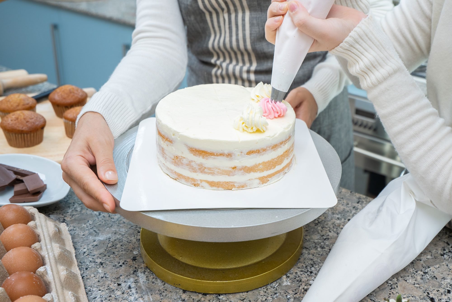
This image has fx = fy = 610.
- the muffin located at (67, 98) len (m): 0.067
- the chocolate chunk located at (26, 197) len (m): 0.046
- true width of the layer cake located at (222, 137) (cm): 16.3
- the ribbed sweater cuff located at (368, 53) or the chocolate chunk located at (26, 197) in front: ribbed sweater cuff
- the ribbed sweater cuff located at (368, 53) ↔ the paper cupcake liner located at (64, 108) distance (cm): 62.8
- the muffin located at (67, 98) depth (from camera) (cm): 113.1
